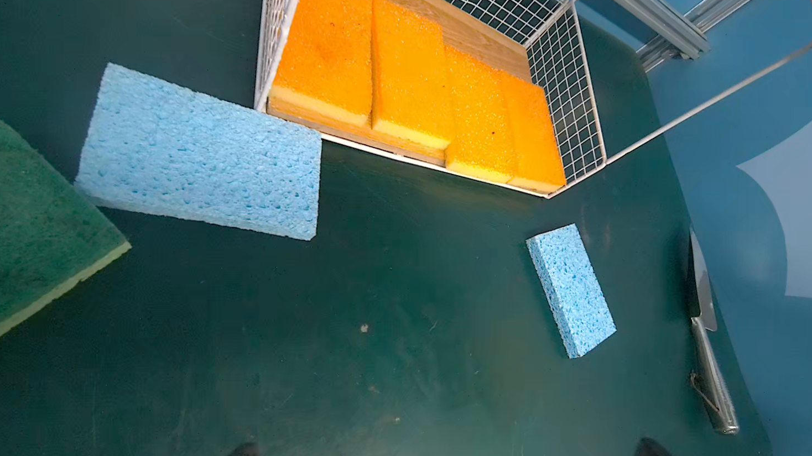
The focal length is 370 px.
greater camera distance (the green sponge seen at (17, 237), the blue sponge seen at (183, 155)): The blue sponge.
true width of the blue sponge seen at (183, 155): 7.2 cm.
